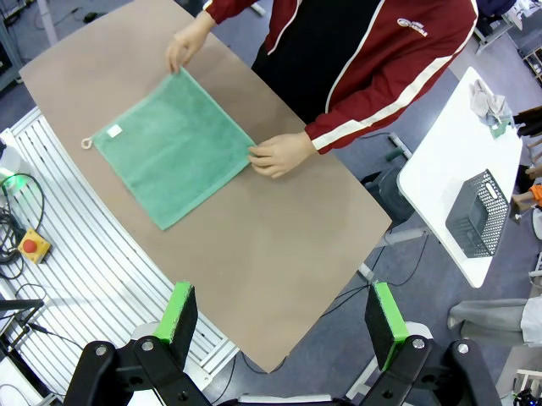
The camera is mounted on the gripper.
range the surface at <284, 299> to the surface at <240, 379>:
40.7 in
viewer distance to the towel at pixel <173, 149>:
30.6 in
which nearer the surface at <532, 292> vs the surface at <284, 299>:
the surface at <284, 299>
